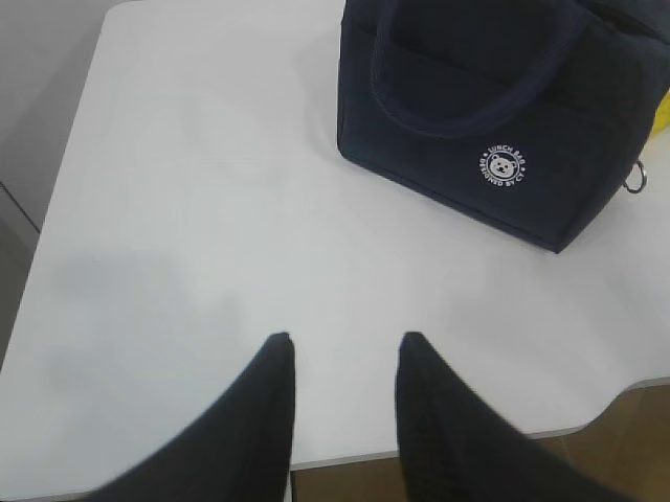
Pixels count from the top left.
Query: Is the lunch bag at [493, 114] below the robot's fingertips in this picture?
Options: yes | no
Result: no
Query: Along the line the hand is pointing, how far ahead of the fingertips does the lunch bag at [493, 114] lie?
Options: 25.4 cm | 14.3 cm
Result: 25.4 cm
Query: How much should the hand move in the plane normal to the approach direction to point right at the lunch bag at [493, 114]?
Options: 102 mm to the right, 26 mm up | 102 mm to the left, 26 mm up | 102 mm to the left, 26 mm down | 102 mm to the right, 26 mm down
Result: 102 mm to the right, 26 mm up
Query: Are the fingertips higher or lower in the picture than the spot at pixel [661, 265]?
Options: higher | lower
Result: lower
